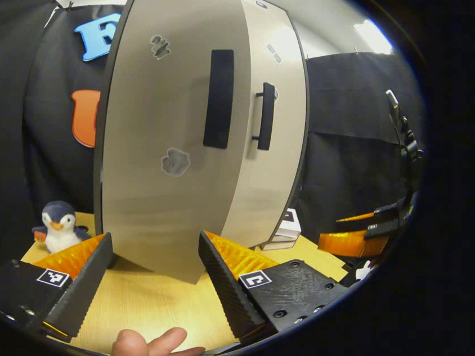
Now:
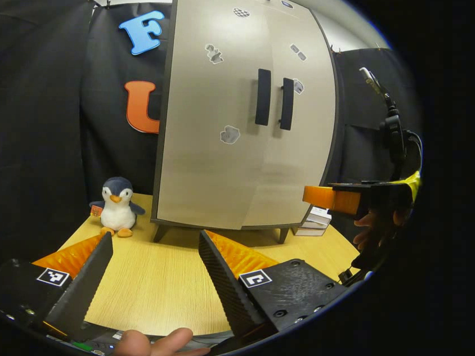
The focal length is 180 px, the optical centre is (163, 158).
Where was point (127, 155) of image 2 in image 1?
[73, 172]
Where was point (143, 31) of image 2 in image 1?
[98, 35]
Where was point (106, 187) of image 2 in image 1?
[45, 213]
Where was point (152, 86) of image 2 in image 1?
[99, 95]
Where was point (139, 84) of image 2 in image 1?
[87, 93]
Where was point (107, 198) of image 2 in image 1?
[48, 224]
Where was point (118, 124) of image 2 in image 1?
[64, 138]
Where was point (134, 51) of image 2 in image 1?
[85, 57]
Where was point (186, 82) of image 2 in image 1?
[128, 86]
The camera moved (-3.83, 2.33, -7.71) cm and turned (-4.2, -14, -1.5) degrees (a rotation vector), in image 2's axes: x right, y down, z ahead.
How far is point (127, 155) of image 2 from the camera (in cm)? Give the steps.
Match in image 1: (73, 172)
Lens distortion: too large to triangulate
Depth by eye ≈ 99.4 cm
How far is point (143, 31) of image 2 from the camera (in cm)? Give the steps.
Match in image 1: (98, 35)
Lens distortion: too large to triangulate
Depth by eye ≈ 77.6 cm
